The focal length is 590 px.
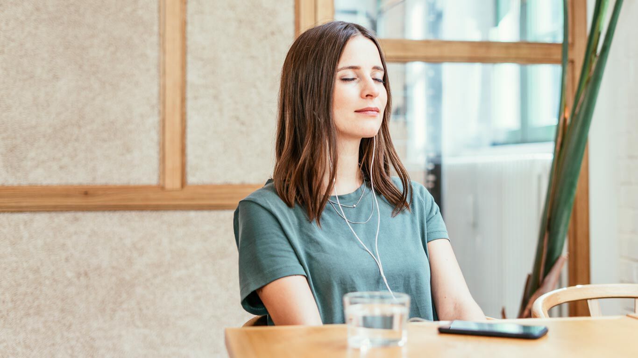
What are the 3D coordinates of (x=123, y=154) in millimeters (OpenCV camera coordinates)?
(-760, -95, 2287)

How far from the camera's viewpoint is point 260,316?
1348mm

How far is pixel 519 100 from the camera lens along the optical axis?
108 inches

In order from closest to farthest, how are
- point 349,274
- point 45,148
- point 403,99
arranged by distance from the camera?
point 349,274
point 45,148
point 403,99

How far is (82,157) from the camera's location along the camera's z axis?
2260 millimetres

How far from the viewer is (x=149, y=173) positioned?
7.57 feet

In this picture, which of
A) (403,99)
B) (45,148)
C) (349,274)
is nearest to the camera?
(349,274)

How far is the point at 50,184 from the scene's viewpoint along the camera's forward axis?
223 cm

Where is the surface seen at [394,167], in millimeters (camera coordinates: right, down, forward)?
(198, -31, 1546)

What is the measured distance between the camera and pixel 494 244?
271cm

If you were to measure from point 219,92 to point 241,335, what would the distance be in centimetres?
162

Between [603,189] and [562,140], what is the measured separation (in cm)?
57

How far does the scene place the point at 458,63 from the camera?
8.74ft

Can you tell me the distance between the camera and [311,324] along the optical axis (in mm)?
1180

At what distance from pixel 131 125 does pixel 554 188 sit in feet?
5.43

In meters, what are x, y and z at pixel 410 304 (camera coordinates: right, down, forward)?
(0.21, 0.28, 1.34)

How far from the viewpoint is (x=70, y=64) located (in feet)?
7.41

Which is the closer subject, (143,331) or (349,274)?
(349,274)

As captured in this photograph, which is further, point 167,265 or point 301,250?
point 167,265

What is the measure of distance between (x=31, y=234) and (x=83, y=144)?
15.2 inches

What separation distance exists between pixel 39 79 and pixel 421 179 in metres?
1.62

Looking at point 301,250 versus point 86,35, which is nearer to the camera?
point 301,250

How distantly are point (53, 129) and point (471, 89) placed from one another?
1769mm
